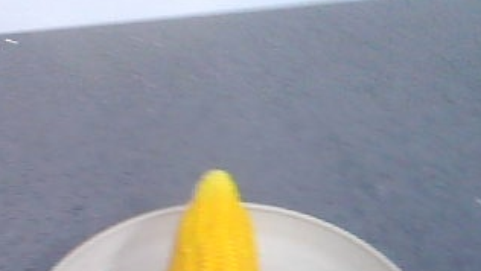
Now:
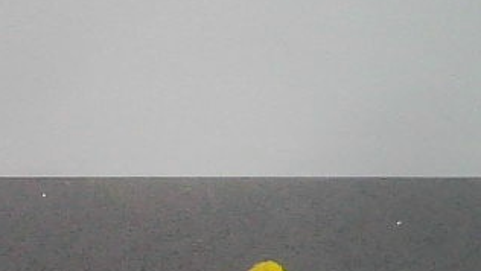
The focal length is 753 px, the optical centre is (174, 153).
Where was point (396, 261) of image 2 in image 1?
[339, 119]
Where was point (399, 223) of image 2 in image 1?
[343, 70]
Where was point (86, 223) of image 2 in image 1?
[39, 99]
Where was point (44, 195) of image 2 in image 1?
out of view
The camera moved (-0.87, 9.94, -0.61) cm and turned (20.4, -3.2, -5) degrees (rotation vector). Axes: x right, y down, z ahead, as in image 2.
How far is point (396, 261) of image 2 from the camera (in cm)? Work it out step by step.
Match in image 1: (339, 119)
Lens distortion: small
With the camera's turn undone = (339, 119) rotated by (-20.4, 3.2, 5) degrees = (384, 414)
Parallax in y = 414 - 261 = 153 px
Pixels from centre = 414 - 153 = 261 px
Depth = (focal length · move down - pixels from centre · move ahead) / parallax = (753 · 9.94 - 261 · (-0.61)) / 153 = (7484.82 - (-159.21)) / 153 = 7644.03 / 153 = 50.0 cm
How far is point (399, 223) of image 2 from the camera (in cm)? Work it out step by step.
Match in image 1: (343, 70)
Lens distortion: small
With the camera's turn undone = (343, 70) rotated by (-20.4, 3.2, 5) degrees = (388, 361)
Parallax in y = 361 - 223 = 138 px
Pixels from centre = 361 - 153 = 208 px
Depth = (focal length · move down - pixels from centre · move ahead) / parallax = (753 · 9.94 - 208 · (-0.61)) / 138 = (7484.82 - (-126.88)) / 138 = 7611.7 / 138 = 55.2 cm
